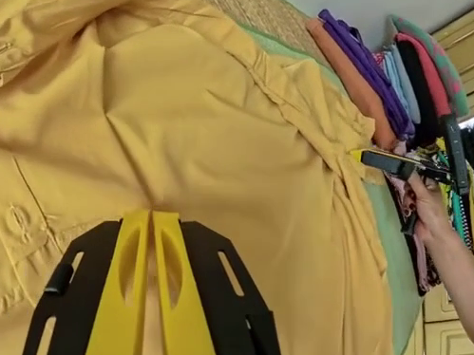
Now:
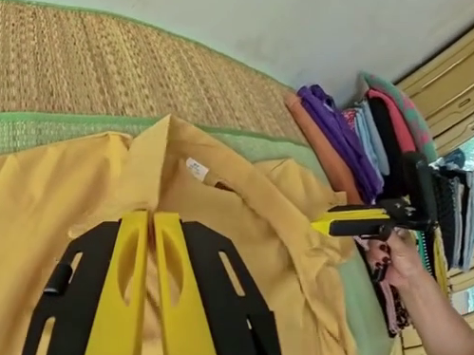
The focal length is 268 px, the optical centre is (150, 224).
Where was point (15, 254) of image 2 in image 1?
out of view
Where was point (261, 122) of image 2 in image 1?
[277, 31]
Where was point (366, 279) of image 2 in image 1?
[396, 220]
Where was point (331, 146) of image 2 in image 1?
[356, 71]
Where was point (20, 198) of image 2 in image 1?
out of view
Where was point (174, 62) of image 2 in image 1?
out of view
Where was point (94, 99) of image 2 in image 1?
out of view
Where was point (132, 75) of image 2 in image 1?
out of view
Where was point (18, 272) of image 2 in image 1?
out of view
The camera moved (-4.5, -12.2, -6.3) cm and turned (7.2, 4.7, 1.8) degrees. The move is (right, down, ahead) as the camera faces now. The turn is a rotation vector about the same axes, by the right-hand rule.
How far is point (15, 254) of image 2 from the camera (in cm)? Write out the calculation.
Same point in image 1: out of view, so can't triangulate
Estimated depth ≈ 21.8 cm
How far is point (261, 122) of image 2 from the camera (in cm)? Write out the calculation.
Same point in image 1: (277, 31)
Lens distortion: too large to triangulate
Estimated depth ≈ 59.2 cm
